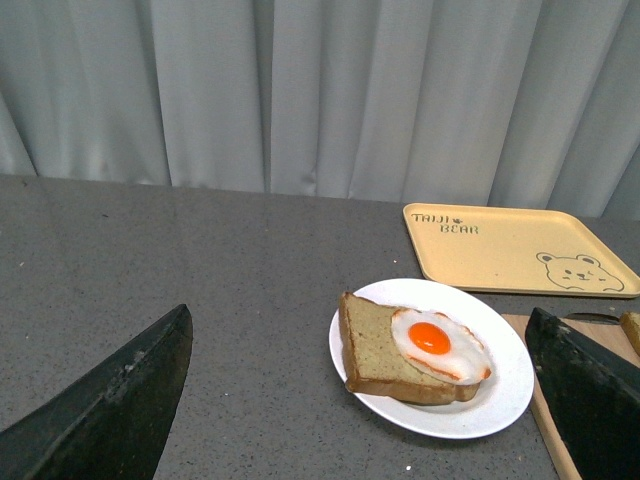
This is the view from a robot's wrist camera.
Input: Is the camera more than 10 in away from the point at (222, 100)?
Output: yep
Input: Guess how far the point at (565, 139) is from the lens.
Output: Looks like 655 mm.
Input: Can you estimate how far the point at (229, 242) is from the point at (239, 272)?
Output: Around 77 mm.
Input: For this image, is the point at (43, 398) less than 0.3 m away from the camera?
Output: nope
